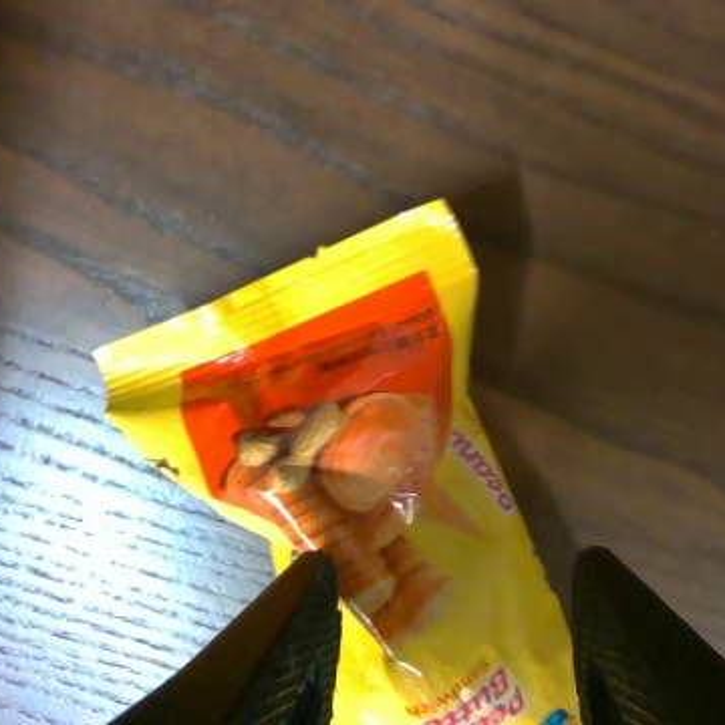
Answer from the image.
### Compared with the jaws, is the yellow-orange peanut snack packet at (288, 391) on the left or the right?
left

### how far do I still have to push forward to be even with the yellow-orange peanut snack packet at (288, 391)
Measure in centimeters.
2.0 cm along the approach axis.

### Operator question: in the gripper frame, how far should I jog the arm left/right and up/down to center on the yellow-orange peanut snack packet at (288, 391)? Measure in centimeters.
Move the gripper 2.5 cm left and 2.3 cm up.

